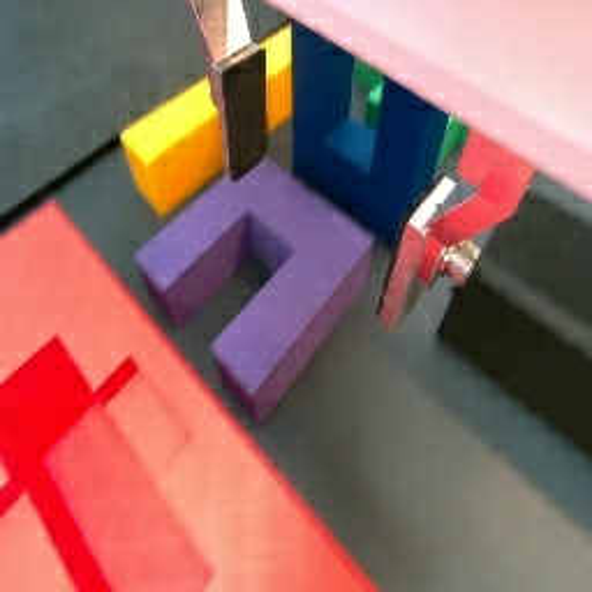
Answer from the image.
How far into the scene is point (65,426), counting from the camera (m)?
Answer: ~0.181 m.
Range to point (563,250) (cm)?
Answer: ~21.2 cm.
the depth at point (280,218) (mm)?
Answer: ~221 mm.
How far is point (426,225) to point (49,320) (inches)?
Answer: ~6.2 in.
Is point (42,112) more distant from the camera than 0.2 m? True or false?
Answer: True.
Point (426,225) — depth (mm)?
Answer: ~109 mm.
